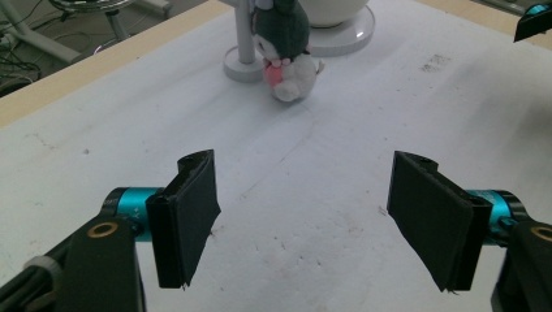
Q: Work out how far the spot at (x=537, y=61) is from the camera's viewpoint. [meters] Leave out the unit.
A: 0.378
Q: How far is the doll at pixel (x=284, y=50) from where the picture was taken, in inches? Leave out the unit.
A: 10.6
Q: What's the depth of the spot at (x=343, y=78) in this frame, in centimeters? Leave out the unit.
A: 34.5
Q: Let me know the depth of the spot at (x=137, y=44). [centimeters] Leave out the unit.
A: 40.5
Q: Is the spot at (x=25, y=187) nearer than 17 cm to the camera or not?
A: No
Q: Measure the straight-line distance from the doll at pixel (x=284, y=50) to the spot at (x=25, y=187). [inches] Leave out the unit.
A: 10.5
